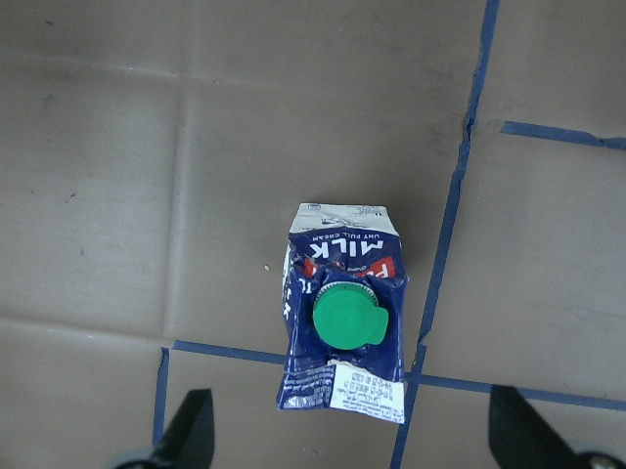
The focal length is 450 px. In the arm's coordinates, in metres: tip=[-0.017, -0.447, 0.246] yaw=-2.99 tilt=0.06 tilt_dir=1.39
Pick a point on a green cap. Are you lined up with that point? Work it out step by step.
Green cap: at (348, 318)
Where the gripper would land: (343, 337)
Offset right in the picture: about 0.003 m
Offset up in the picture: about 0.011 m
Picture right, in the arm's axes = (cos(yaw), sin(yaw)) = (cos(-2.99), sin(-2.99)) = (-0.989, -0.151)
Picture up, in the arm's axes = (-sin(yaw), cos(yaw)) = (0.151, -0.989)
Move = offset right * picture right + offset up * picture up = 0.003 * (-0.989, -0.151) + 0.011 * (0.151, -0.989) = (-0.001, -0.011) m
Target = tip + move = (-0.017, -0.447) + (-0.001, -0.011) = (-0.018, -0.458) m
Length of the move = sqrt((-0.001)^2 + (-0.011)^2) = 0.011 m
Lined up (within 0.02 m)? 0.011 < 0.02, so yes
